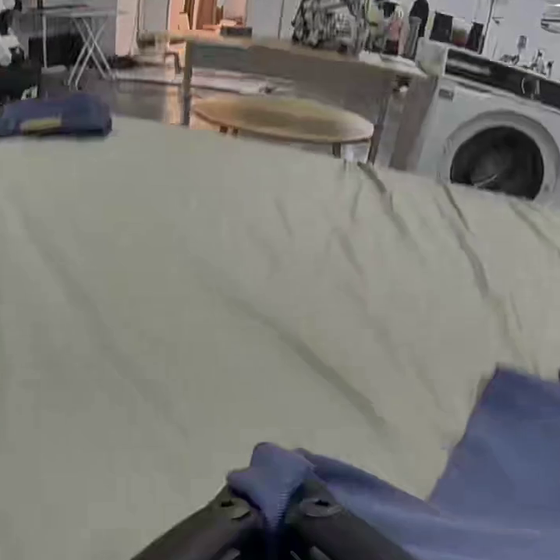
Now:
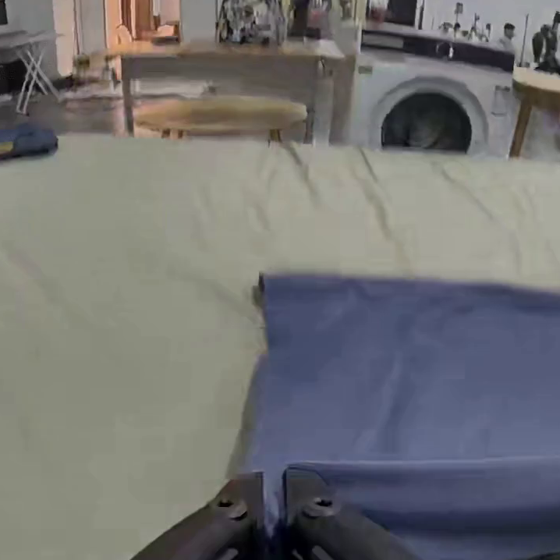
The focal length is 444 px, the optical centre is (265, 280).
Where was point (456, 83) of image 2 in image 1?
[536, 122]
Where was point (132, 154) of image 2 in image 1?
[186, 147]
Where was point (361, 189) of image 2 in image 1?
[451, 231]
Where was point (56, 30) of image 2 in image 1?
[118, 8]
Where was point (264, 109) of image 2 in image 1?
[329, 120]
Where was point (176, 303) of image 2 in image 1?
[248, 356]
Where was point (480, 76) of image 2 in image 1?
out of view
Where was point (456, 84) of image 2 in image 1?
[536, 123]
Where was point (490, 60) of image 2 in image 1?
out of view
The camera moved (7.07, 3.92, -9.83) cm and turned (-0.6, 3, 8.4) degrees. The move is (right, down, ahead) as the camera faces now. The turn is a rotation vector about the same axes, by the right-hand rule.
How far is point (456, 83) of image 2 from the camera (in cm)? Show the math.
In image 1: (536, 122)
Lens distortion: too large to triangulate
Estimated depth ≈ 136.7 cm
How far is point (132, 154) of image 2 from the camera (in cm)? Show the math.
In image 1: (186, 147)
Lens distortion: too large to triangulate
Estimated depth ≈ 87.9 cm
